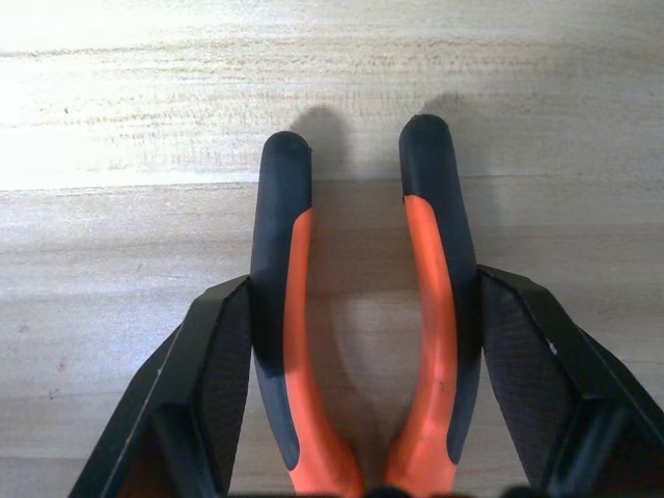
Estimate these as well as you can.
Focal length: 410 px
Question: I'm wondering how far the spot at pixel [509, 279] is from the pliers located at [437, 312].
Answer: The distance separating the pliers located at [437, 312] and the spot at pixel [509, 279] is roughly 0.7 inches.

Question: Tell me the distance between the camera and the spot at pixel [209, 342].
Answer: From the lens, the spot at pixel [209, 342] is about 2.7 inches away.

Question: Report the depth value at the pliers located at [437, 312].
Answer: Relative to the camera, the pliers located at [437, 312] sit at a depth of 3.5 inches.

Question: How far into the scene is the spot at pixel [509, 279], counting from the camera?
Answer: From where the picture was taken, the spot at pixel [509, 279] is about 3.4 inches away.

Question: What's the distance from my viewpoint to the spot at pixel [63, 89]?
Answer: The distance between the lens and the spot at pixel [63, 89] is 4.5 inches.

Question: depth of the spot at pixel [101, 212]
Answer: The distance from the camera to the spot at pixel [101, 212] comes out to 4.5 inches.

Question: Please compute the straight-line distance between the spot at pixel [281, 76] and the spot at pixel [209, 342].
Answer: Taking depth into account, the spot at pixel [281, 76] and the spot at pixel [209, 342] are 3.1 inches apart.

